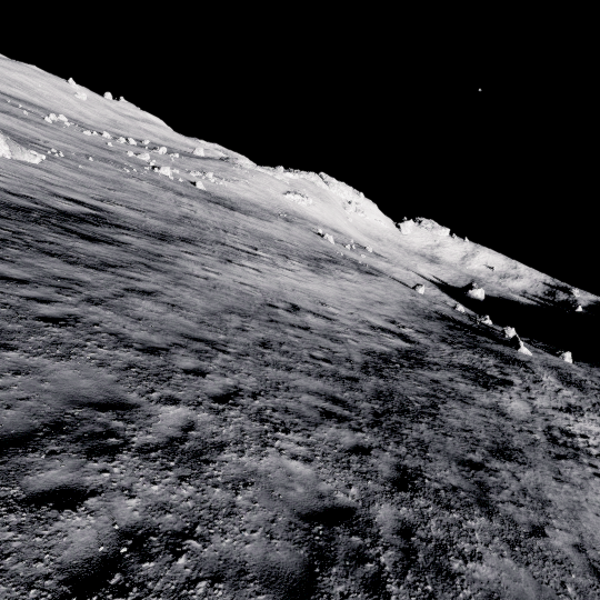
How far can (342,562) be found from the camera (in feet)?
16.4

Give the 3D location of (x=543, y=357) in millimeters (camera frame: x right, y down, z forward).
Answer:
(21353, 5002, 32106)

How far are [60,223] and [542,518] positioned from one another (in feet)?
61.5

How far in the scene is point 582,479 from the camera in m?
12.4

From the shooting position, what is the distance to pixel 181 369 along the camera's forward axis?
800 cm

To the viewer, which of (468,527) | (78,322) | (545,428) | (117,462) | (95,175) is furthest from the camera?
(95,175)

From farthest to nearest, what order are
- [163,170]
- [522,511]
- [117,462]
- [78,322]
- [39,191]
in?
1. [163,170]
2. [39,191]
3. [522,511]
4. [78,322]
5. [117,462]

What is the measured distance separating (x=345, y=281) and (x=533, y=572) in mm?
26802

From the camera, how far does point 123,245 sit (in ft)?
51.1

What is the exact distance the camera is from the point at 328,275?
31.8 metres

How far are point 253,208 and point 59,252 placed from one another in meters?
53.8

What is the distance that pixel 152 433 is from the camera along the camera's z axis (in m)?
5.72

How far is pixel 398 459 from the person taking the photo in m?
8.38

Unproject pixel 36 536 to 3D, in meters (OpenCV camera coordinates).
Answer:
(-2.70, 2.41, 3.58)

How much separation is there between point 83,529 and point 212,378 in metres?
4.44

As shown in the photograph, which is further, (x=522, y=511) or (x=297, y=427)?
(x=522, y=511)

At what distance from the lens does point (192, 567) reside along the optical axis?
401 centimetres

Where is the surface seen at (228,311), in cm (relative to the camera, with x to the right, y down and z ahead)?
(-271, 43, 1327)

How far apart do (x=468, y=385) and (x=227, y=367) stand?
1353cm

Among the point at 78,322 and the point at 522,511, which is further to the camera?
the point at 522,511

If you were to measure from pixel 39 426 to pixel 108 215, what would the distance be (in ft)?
58.5

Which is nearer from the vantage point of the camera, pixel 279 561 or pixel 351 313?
pixel 279 561

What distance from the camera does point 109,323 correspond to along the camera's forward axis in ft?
28.1
